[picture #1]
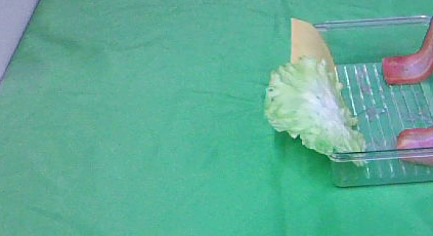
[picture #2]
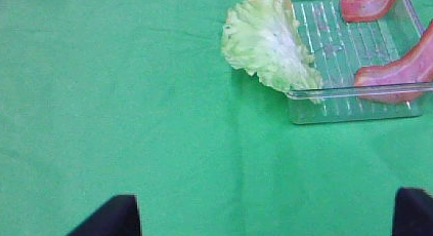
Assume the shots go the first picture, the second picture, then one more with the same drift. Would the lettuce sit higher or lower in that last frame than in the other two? higher
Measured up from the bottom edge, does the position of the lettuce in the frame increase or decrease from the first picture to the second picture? increase
